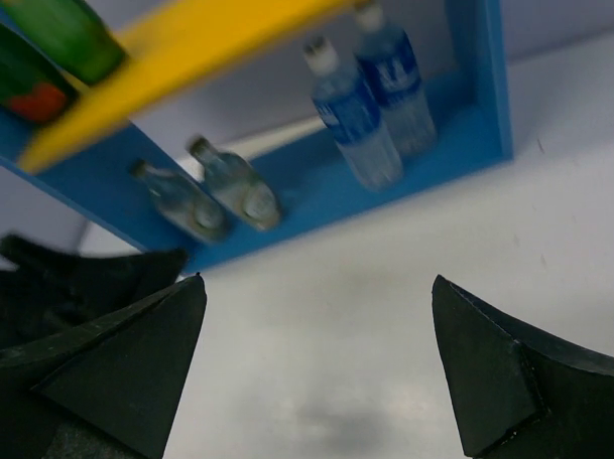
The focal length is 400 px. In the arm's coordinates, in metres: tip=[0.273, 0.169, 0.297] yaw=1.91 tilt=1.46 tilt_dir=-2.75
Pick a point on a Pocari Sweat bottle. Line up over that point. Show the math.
Pocari Sweat bottle: at (344, 100)
Where the gripper would land: (462, 413)
Error right in the image ≈ -0.044 m
Error up in the image ≈ 0.284 m
Image right, in the arm's axes = (cos(yaw), sin(yaw)) = (cos(1.91), sin(1.91)) = (-0.333, 0.943)
Image up, in the arm's axes = (-sin(yaw), cos(yaw)) = (-0.943, -0.333)
Move = error right × image right + error up × image up = -0.044 × (-0.333, 0.943) + 0.284 × (-0.943, -0.333) = (-0.253, -0.136) m
New position = tip + move = (0.273, 0.169) + (-0.253, -0.136) = (0.020, 0.033) m
Distance to move = √((-0.253)² + (-0.136)²) = 0.287 m
Already lined up (within 0.02 m)? 0.287 ≥ 0.02, so no
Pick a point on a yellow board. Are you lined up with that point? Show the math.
Yellow board: at (194, 38)
Where the gripper would land: (462, 413)
Error right in the image ≈ -0.159 m
Error up in the image ≈ 0.316 m
Image right, in the arm's axes = (cos(yaw), sin(yaw)) = (cos(1.91), sin(1.91)) = (-0.333, 0.943)
Image up, in the arm's axes = (-sin(yaw), cos(yaw)) = (-0.943, -0.333)
Move = error right × image right + error up × image up = -0.159 × (-0.333, 0.943) + 0.316 × (-0.943, -0.333) = (-0.245, -0.255) m
New position = tip + move = (0.273, 0.169) + (-0.245, -0.255) = (0.028, -0.086) m
Distance to move = √((-0.245)² + (-0.255)²) = 0.354 m
Lined up (within 0.02 m)? 0.354 ≥ 0.02, so no
